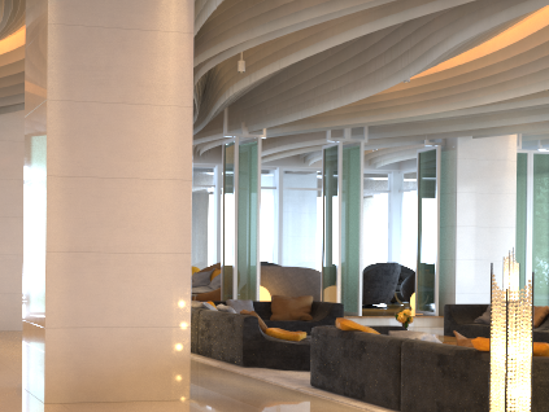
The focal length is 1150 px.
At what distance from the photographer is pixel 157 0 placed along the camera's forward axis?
9.76m

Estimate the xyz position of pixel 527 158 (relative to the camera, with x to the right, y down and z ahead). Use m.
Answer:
(4.85, -0.89, 22.70)

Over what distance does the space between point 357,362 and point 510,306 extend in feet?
9.84

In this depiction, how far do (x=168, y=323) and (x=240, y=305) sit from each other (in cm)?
734

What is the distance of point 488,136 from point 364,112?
11.0ft

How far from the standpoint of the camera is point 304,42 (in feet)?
42.9

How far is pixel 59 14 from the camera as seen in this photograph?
945cm

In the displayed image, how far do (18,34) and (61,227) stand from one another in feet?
19.9

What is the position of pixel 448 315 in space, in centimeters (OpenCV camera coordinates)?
(253, 161, 1700)

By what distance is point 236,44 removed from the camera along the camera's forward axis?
40.7 feet

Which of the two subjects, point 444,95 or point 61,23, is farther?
point 444,95

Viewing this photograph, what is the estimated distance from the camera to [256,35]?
11958 millimetres

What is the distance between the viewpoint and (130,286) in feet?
31.4

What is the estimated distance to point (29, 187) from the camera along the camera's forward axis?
33.5ft

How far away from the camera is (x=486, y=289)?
71.3 feet

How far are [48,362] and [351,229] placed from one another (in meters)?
12.7

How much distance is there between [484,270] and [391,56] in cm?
835

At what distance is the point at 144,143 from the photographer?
9.67 meters

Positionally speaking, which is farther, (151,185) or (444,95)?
(444,95)

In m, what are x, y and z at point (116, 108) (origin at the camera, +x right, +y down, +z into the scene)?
(-1.32, -0.82, 9.59)
